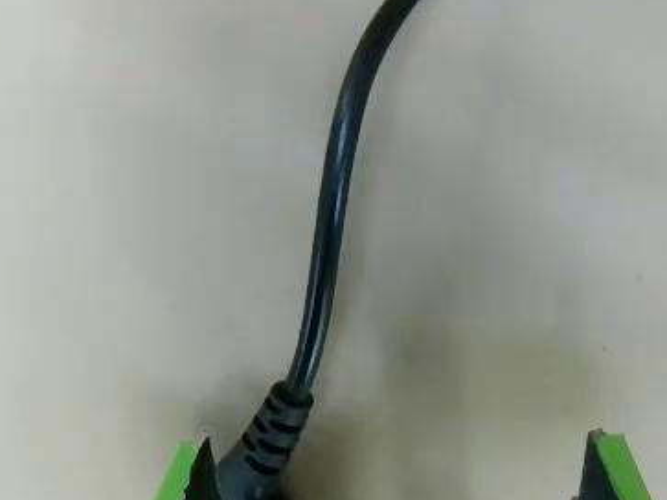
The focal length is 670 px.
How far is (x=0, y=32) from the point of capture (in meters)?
0.191

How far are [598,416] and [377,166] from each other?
95 millimetres

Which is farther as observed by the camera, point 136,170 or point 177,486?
point 136,170

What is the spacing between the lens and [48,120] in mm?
191

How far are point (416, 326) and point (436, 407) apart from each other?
0.024 metres

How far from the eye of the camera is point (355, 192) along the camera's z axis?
18.0 centimetres

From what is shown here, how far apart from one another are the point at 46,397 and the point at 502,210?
15.4 cm

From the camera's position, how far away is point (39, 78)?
19.0 cm

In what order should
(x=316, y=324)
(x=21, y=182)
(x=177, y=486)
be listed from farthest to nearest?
(x=21, y=182), (x=316, y=324), (x=177, y=486)

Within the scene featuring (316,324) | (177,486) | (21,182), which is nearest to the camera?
(177,486)

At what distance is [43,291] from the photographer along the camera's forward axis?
198 mm

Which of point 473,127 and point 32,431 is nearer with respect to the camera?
point 473,127

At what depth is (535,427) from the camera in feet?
0.589

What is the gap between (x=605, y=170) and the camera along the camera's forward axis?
0.169m

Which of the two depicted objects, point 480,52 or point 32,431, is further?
point 32,431

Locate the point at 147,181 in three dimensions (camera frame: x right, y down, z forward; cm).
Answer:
(-5.4, -2.0, 18.8)

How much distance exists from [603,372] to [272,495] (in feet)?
0.324

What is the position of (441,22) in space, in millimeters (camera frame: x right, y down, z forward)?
(29, -62, 171)

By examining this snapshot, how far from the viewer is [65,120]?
0.190m

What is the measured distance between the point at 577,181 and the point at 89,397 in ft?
0.527

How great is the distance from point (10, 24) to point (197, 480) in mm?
154

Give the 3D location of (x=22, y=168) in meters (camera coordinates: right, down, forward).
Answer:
(-0.098, -0.026, 0.194)

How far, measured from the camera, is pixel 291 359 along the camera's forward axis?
0.188m
